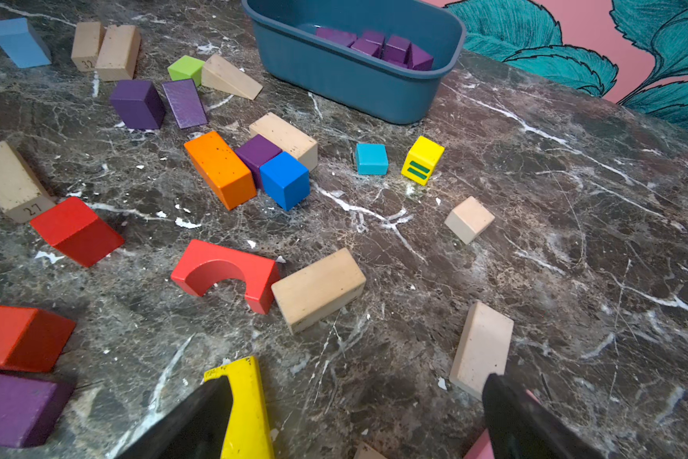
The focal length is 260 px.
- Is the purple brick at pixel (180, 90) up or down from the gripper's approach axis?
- Up.
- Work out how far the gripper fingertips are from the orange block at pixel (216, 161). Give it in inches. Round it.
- 8 inches.
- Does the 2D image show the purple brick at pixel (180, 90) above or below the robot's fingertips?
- Above.
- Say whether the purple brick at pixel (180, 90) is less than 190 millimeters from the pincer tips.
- No.
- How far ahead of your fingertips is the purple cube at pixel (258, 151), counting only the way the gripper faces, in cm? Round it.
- 18 centimeters.
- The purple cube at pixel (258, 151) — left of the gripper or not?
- Yes.
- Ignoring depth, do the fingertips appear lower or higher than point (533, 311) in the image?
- Lower.
